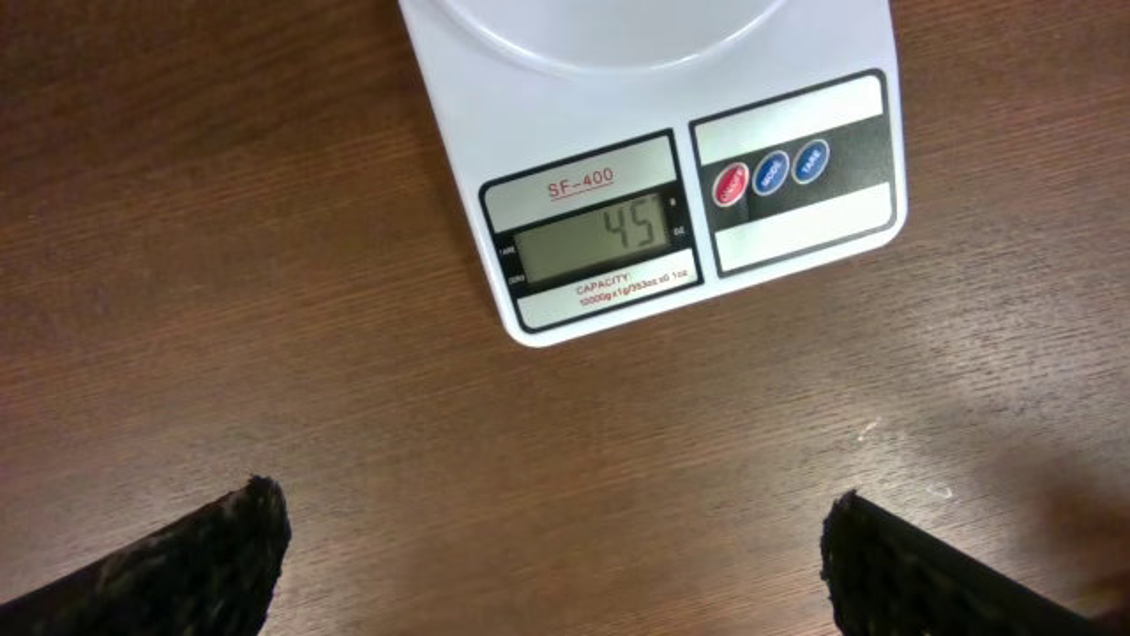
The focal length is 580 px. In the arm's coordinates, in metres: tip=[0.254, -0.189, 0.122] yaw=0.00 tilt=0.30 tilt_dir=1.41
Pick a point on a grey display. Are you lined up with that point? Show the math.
Grey display: pixel (618, 230)
Going straight down, the gripper lands at: (546, 352)
Gap right in the picture ≈ 0.024 m
Gap up in the picture ≈ 0.048 m
Picture right, in the arm's axes = (cos(yaw), sin(yaw)) = (cos(0.00), sin(0.00)) = (1.000, 0.000)
Picture up, in the arm's axes = (-sin(yaw), cos(yaw)) = (0.000, 1.000)
Move = gap right × picture right + gap up × picture up = 0.024 × (1.000, 0.000) + 0.048 × (0.000, 1.000) = (0.024, 0.048) m
New position = tip + move = (0.254, -0.189) + (0.024, 0.048) = (0.278, -0.141) m
Distance to move = √(0.024² + 0.048²) = 0.054 m
Lined up (within 0.02 m)? 0.054 ≥ 0.02, so no
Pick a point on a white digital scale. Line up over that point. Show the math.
White digital scale: pixel (673, 129)
Going straight down, the gripper lands at: (546, 352)
Gap right in the picture ≈ 0.041 m
Gap up in the picture ≈ 0.081 m
Picture right, in the arm's axes = (cos(yaw), sin(yaw)) = (cos(0.00), sin(0.00)) = (1.000, 0.000)
Picture up, in the arm's axes = (-sin(yaw), cos(yaw)) = (0.000, 1.000)
Move = gap right × picture right + gap up × picture up = 0.041 × (1.000, 0.000) + 0.081 × (0.000, 1.000) = (0.041, 0.081) m
New position = tip + move = (0.254, -0.189) + (0.041, 0.081) = (0.295, -0.108) m
Distance to move = √(0.041² + 0.081²) = 0.091 m
Lined up before the move (within 0.02 m)? 0.091 ≥ 0.02, so no
